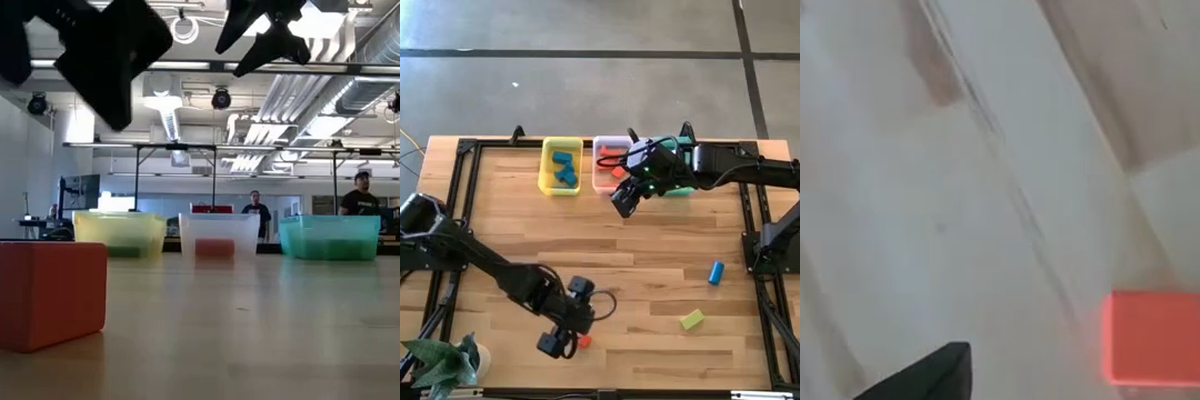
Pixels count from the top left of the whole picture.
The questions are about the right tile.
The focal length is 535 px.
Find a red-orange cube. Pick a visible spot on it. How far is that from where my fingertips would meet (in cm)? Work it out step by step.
Where the fingertips would meet: at (1111, 371), depth ≈ 11.0 cm
Red-orange cube: at (1157, 338), depth ≈ 16.7 cm
Forward = object depth - fingertip depth = 16.7 - 11.0 = 5.7 cm
Right of the fingertips ≈ 2.0 cm
Down from the fingertips ≈ 0.0 cm
Total distance = √(forward² + right² + down²) = √(5.7² + 2.0² + 0.0²) = 6.0 cm
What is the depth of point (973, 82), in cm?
21.4
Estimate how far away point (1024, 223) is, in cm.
20.4
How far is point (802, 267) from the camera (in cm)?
20.0
